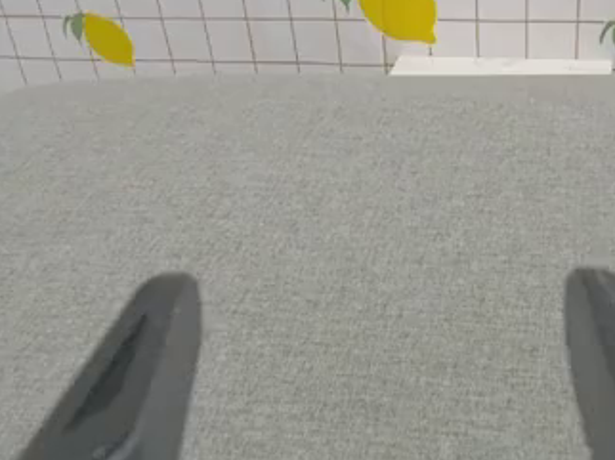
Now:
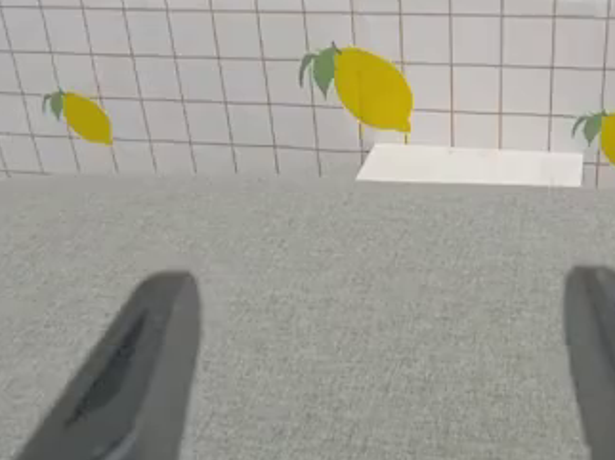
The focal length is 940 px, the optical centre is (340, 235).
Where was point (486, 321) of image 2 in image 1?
[519, 198]
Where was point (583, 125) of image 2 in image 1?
[611, 30]
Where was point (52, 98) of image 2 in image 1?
[73, 20]
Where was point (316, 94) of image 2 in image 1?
[338, 7]
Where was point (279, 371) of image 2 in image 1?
[312, 250]
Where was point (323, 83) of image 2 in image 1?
out of view
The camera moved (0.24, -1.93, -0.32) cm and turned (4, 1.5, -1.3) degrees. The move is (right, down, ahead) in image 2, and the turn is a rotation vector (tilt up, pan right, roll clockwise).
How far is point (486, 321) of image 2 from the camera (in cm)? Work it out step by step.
Same point in image 1: (519, 198)
Lens distortion: small
Corrected for the turn = (519, 198) rotated by (-4, -1.5, 1.3) degrees = (494, 267)
Parallax in y = 267 - 321 = -54 px
Pixels from centre = 267 - 235 = 32 px
Depth = (focal length × move down - pixels from centre × move ahead) / parallax = (940 × (-1.93) - 32 × (-0.32)) / (-54) = (-1814.2 - (-10.24)) / (-54) = -1803.96 / (-54) = 33.4 cm
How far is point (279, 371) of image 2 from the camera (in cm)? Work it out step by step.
Same point in image 1: (312, 250)
Lens distortion: small
Corrected for the turn = (312, 250) rotated by (-4, -1.5, 1.3) degrees = (286, 315)
Parallax in y = 315 - 371 = -56 px
Pixels from centre = 315 - 235 = 80 px
Depth = (focal length × move down - pixels from centre × move ahead) / parallax = (940 × (-1.93) - 80 × (-0.32)) / (-56) = (-1814.2 - (-25.6)) / (-56) = -1788.6 / (-56) = 31.9 cm
